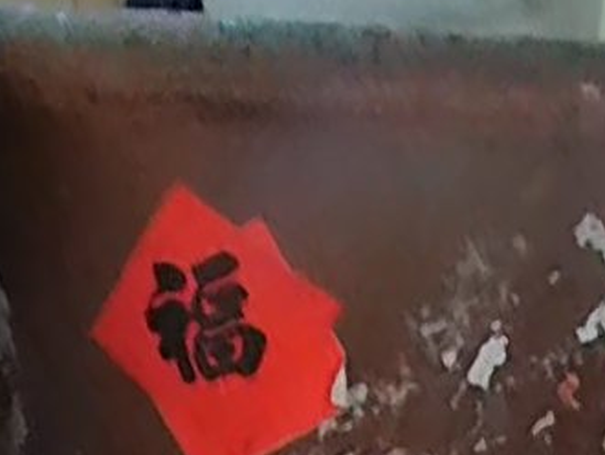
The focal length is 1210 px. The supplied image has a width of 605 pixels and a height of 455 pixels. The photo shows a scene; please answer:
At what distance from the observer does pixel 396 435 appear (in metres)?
0.704

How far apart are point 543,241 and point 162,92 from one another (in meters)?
0.230

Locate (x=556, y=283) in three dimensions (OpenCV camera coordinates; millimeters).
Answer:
(147, 32, 697)

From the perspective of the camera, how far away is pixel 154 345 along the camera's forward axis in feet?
2.381

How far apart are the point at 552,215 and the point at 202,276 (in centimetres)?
20.2

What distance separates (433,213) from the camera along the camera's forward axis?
664 millimetres

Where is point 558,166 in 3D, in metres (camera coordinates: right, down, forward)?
(0.141, -0.034, 0.671)

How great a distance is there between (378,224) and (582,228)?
119mm

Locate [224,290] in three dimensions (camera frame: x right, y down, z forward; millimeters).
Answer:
(-45, 36, 698)

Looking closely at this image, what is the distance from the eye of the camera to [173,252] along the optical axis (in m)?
0.707

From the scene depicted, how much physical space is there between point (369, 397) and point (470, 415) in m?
0.064

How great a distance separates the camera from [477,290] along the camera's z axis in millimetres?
683

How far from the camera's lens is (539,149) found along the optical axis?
666 millimetres

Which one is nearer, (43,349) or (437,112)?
(437,112)

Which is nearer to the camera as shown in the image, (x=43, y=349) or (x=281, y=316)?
(x=281, y=316)

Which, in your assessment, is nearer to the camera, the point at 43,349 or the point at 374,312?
the point at 374,312

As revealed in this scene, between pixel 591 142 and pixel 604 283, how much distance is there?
3.57 inches

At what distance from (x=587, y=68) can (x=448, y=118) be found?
8.1 cm

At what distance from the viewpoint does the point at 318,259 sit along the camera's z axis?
68.1 cm

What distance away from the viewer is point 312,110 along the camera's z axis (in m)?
0.659

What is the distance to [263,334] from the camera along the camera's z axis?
2.301 feet
